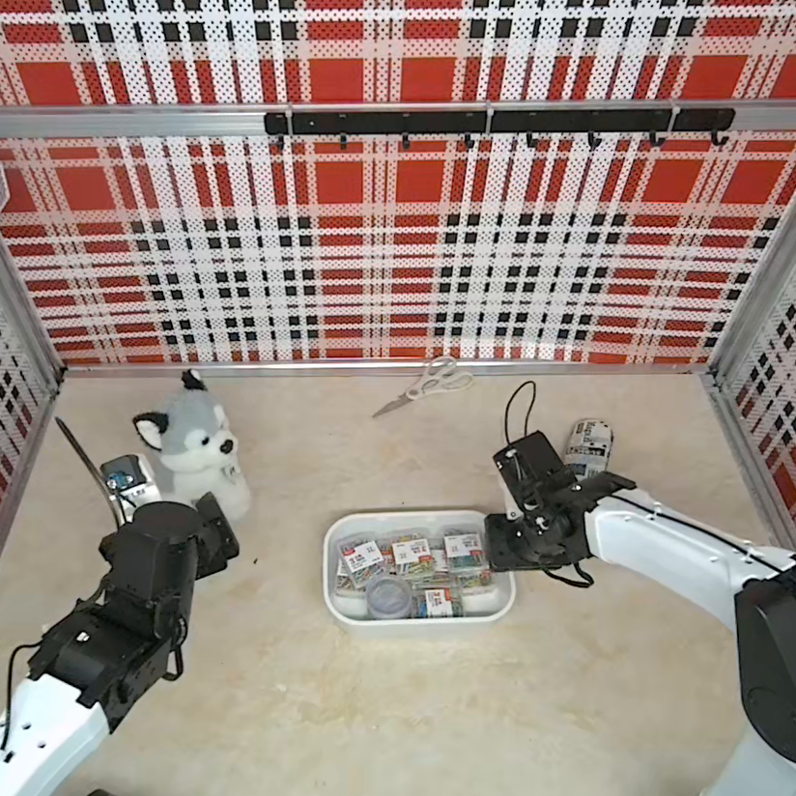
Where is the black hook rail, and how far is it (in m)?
(465, 123), 0.904 m
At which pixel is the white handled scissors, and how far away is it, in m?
(440, 373), 1.226 m
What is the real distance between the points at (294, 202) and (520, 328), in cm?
46.4
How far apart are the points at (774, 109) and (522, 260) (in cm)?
38.0
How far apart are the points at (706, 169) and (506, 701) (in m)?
0.78
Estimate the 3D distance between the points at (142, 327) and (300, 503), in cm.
44.0
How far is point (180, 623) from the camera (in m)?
0.60
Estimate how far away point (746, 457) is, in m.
1.14
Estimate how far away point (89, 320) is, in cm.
120.0
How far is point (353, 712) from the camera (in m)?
0.86
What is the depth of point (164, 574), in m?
0.58
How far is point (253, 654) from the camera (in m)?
0.91
